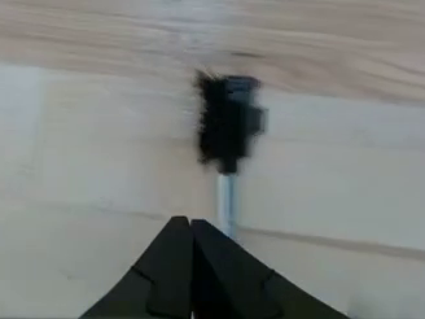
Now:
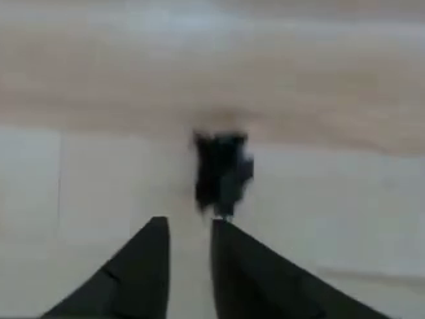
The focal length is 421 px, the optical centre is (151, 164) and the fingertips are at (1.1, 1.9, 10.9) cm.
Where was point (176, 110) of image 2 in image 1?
[177, 50]
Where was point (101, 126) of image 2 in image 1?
[91, 65]
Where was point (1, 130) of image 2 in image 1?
out of view
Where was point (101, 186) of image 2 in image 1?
[89, 135]
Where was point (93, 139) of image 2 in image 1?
[82, 80]
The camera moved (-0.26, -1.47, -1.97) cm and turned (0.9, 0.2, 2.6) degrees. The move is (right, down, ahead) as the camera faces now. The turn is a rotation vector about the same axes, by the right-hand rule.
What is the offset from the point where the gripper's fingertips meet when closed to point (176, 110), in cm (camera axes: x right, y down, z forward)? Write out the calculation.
Match in image 1: (177, 50)
Lens distortion: small
Without the rotation = (177, 50) rotated by (-0.9, -0.2, -2.6) degrees = (170, 56)
Shift in y = 56 - 110 = -54 px
Pixels from centre = 56 - 164 = -108 px
Depth = (focal length * move down - pixels from centre * move ahead) / shift = (421 * (-1.47) - (-108) * (-1.97)) / (-54) = (-618.87 - 212.76) / (-54) = -831.63 / (-54) = 15.4 cm
Right of the camera = (x - centre x) * depth / focal length = (176 - 151) * 15.4 / 421 = 0.9 cm
Down from the camera = (y - centre y) * depth / focal length = (110 - 164) * 15.4 / 421 = -2.0 cm
From the fingertips = (right, down, depth) - fingertips = (0.9, -2.0, 15.4) - (1.1, 1.9, 10.9) = (-0.2, -3.9, 4.5) cm
Between the fingers? no
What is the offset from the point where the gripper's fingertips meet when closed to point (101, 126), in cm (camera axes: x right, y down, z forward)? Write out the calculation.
Match in image 1: (91, 65)
Lens distortion: small
Without the rotation = (91, 65) rotated by (-0.9, -0.2, -2.6) degrees = (85, 75)
Shift in y = 75 - 126 = -51 px
Pixels from centre = 75 - 164 = -89 px
Depth = (focal length * move down - pixels from centre * move ahead) / shift = (421 * (-1.47) - (-89) * (-1.97)) / (-51) = (-618.87 - 175.33) / (-51) = -794.2 / (-51) = 15.6 cm
Right of the camera = (x - centre x) * depth / focal length = (101 - 151) * 15.6 / 421 = -1.9 cm
Down from the camera = (y - centre y) * depth / focal length = (126 - 164) * 15.6 / 421 = -1.4 cm
From the fingertips = (right, down, depth) - fingertips = (-1.9, -1.4, 15.6) - (1.1, 1.9, 10.9) = (-3.0, -3.3, 4.7) cm
Between the fingers? no
